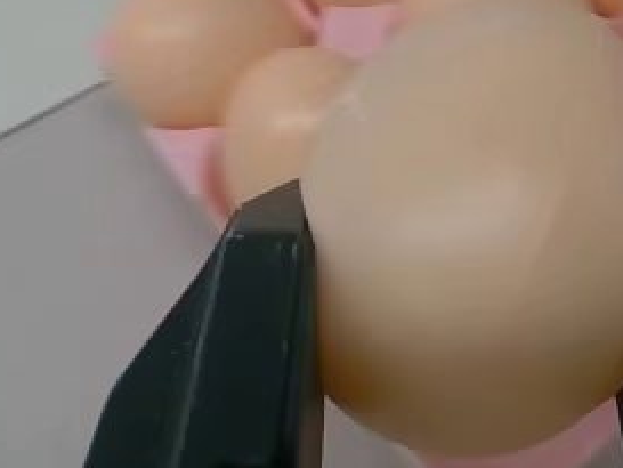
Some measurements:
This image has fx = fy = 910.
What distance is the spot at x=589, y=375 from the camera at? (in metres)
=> I'd say 0.081 metres.
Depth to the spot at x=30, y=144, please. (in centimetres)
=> I'd estimate 22.2 centimetres.
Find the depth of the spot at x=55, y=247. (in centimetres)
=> It's about 20.3 centimetres away.
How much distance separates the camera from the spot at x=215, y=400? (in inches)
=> It's 2.6 inches away.
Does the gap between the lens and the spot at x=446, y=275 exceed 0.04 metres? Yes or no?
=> yes
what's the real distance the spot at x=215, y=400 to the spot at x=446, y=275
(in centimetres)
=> approx 2.3 centimetres
